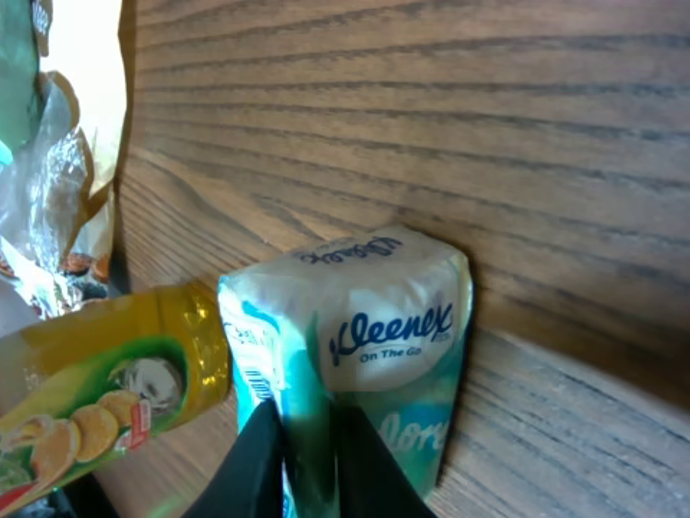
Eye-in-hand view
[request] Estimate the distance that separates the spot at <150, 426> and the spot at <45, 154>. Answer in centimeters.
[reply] Close to 13.5 cm.
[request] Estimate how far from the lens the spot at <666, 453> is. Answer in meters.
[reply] 0.087 m, roughly.
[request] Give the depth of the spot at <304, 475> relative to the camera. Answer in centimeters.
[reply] Estimated at 8.1 cm.
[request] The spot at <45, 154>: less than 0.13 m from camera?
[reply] No.
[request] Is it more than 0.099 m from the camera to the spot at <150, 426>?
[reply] Yes.
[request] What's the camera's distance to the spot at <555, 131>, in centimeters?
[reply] It's about 8.6 cm away.
